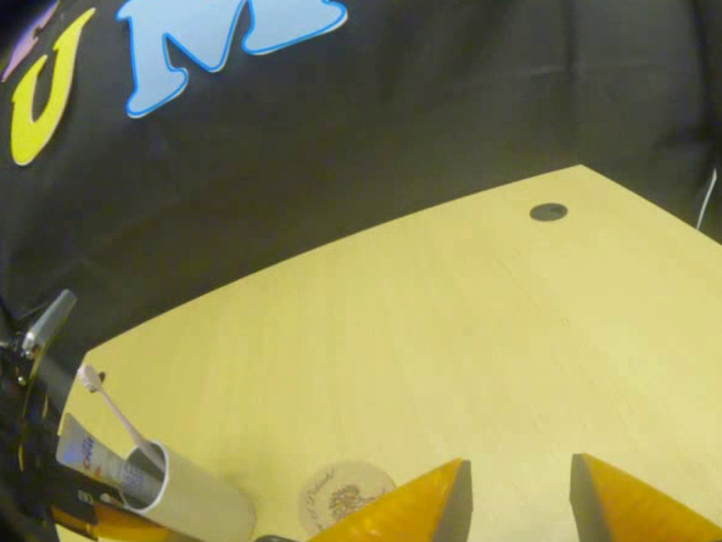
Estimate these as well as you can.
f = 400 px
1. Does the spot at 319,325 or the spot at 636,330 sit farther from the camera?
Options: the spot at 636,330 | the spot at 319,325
the spot at 319,325
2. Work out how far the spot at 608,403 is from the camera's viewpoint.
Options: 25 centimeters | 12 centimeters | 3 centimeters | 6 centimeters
25 centimeters
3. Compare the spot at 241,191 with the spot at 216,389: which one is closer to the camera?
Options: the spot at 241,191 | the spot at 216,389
the spot at 216,389
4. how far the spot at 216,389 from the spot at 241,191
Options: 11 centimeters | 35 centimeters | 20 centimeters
35 centimeters
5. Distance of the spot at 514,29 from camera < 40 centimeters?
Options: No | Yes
No
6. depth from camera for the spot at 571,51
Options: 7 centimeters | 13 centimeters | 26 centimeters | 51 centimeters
51 centimeters
